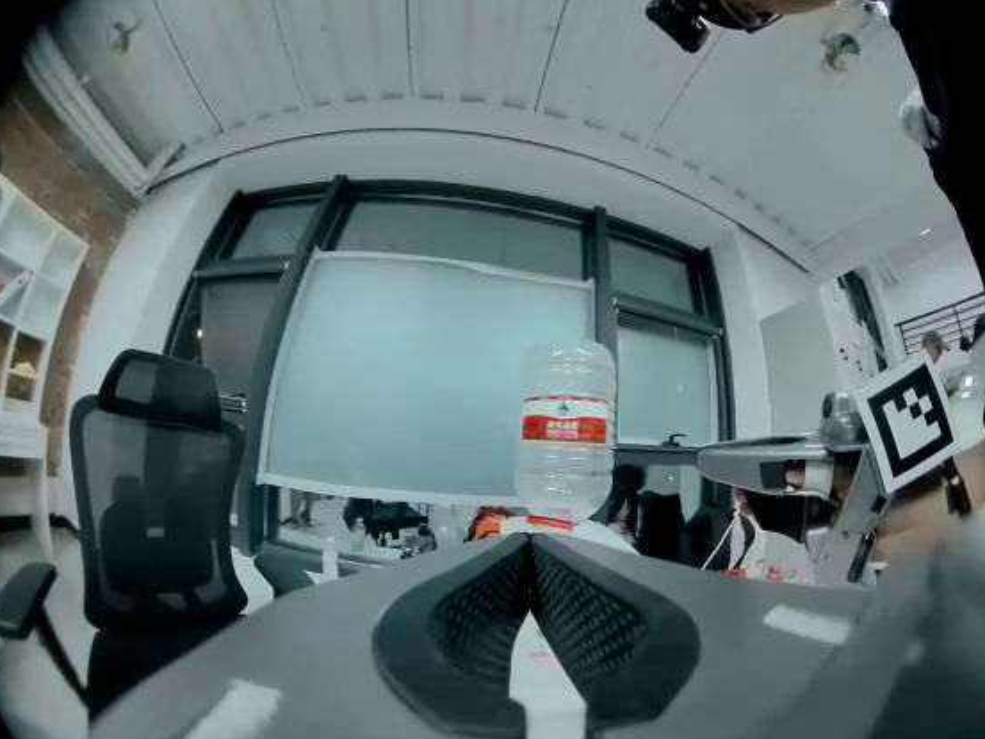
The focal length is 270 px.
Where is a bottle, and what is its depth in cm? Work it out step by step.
Pixel: (565, 458)
Endpoints: (522, 433), (611, 436)
Apparent span = sqrt((611 - 522)**2 + (436 - 433)**2) = 89 px
Real span ~ 19.7 cm
Distance from the camera = focal length * real span / apparent span = 270 * 19.7 / 89 = 59.8 cm
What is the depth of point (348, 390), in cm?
110.3
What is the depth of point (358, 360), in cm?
112.9
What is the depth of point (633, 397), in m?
1.365
